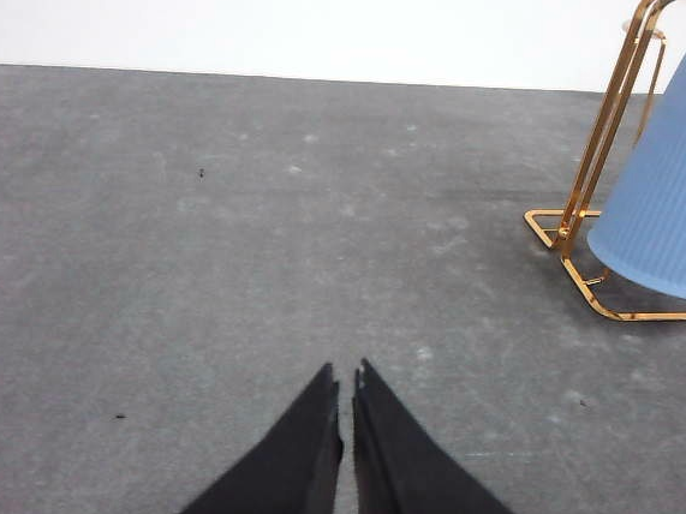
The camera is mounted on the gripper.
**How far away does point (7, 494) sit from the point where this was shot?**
8.4 in

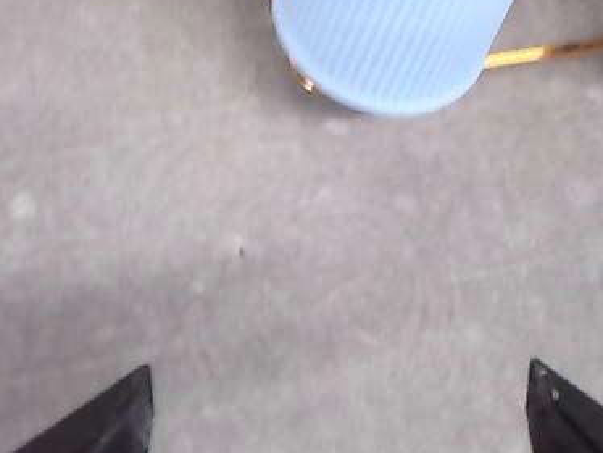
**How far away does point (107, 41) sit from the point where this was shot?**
11.9 in

